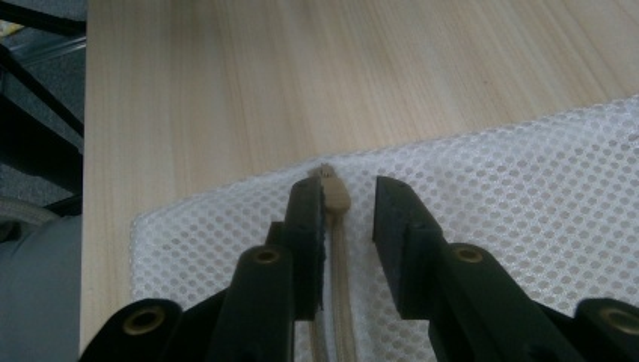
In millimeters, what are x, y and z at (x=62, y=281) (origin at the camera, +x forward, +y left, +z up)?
(200, 158, -62)

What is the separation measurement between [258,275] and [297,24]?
13.7 cm

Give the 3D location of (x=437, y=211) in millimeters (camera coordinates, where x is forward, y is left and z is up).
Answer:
(122, -44, -12)

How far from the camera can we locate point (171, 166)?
0.148 meters

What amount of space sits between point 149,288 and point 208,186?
4.7 centimetres

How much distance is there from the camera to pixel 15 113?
27.0 cm

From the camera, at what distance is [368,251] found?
11.4cm

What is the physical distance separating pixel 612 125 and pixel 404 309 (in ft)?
0.375

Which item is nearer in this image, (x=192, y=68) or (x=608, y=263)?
(x=608, y=263)

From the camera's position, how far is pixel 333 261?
0.378ft

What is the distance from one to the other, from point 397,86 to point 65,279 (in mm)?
223

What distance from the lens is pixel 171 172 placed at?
5.78 inches

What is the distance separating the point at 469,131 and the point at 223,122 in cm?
10.6

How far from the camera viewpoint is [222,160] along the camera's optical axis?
0.145 m

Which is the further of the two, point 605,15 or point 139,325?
point 605,15

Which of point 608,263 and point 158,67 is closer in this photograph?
point 608,263

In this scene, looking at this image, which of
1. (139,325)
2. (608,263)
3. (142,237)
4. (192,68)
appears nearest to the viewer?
(139,325)

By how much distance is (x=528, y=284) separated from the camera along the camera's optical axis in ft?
0.362

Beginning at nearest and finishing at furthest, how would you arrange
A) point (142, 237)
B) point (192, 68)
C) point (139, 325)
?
point (139, 325) → point (142, 237) → point (192, 68)

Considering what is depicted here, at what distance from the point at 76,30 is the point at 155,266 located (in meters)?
1.301

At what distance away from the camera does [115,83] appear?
168mm

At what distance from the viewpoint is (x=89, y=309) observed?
0.133 metres

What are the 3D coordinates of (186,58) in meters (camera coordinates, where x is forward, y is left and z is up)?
(0.166, 0.067, 0.062)
